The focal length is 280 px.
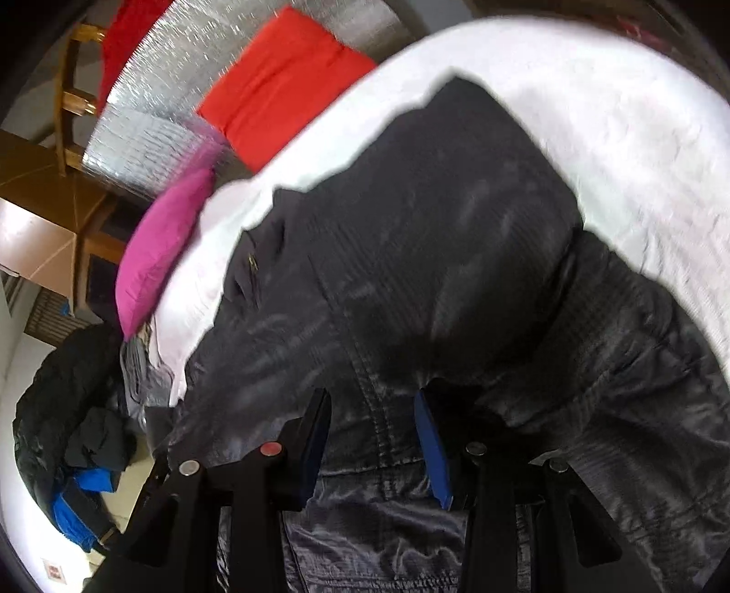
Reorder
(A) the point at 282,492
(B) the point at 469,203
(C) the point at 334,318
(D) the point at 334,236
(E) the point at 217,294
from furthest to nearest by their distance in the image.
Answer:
(E) the point at 217,294
(D) the point at 334,236
(C) the point at 334,318
(B) the point at 469,203
(A) the point at 282,492

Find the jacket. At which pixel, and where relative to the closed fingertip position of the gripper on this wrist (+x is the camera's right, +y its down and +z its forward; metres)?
(433,252), offset (0.030, -0.070, 0.002)

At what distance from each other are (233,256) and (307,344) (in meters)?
0.256

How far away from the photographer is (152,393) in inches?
22.03

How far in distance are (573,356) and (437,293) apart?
0.214ft

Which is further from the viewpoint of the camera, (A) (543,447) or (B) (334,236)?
(B) (334,236)

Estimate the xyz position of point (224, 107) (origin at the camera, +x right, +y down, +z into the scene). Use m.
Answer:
(-0.385, -0.567, 0.507)

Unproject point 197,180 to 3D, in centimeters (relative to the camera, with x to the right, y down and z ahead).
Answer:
(-44.4, -36.1, 55.6)

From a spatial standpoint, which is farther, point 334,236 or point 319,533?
point 334,236

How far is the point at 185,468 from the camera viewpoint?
0.061m

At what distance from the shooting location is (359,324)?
5.83 inches

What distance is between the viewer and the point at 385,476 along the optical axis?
11.4 centimetres

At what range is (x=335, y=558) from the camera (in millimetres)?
123

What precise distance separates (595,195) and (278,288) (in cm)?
24.6

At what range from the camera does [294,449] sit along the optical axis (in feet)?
0.259

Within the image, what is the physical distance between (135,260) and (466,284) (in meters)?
0.659

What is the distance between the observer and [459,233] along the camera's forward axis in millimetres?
123

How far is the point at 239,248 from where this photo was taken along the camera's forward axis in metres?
0.348
